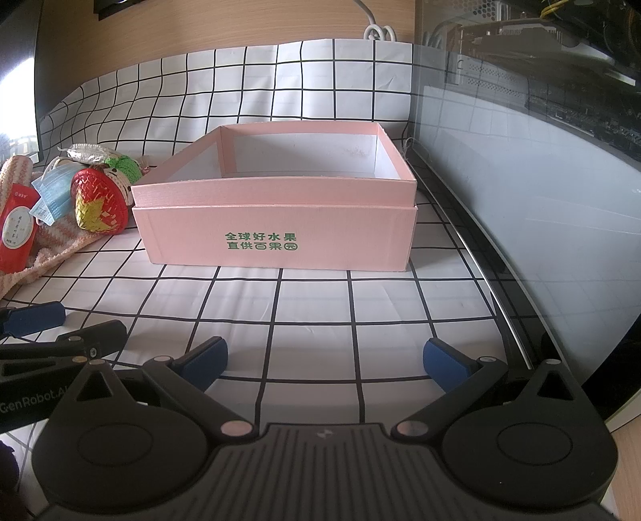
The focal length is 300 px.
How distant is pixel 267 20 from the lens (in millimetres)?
300

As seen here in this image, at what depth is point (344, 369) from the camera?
14.4cm

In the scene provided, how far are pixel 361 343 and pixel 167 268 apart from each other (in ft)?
0.51

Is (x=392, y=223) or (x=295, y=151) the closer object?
(x=392, y=223)

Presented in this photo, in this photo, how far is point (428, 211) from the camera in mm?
276

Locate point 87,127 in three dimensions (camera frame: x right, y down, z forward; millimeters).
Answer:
(-392, -242, 344)

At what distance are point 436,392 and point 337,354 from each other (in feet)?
0.18

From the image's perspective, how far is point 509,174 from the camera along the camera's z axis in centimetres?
14.6

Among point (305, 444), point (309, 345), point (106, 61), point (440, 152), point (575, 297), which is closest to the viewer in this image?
point (305, 444)

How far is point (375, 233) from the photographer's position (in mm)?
187

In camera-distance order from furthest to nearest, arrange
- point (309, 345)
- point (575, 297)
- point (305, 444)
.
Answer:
point (309, 345)
point (575, 297)
point (305, 444)

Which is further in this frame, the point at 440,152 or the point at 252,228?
the point at 440,152

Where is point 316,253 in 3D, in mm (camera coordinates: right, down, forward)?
(-3, -12, 198)

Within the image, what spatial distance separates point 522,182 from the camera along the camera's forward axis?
0.440 ft

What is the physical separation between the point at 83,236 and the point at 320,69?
327mm

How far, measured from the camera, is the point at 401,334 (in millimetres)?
161

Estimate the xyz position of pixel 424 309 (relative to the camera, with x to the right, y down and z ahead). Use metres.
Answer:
(0.064, 0.023, 0.176)

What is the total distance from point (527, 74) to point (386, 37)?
259 mm

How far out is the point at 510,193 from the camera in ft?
0.48

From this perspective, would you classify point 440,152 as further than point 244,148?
No

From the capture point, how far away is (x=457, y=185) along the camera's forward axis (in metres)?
0.22

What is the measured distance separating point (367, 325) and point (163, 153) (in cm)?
37.8

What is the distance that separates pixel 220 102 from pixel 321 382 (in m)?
0.39
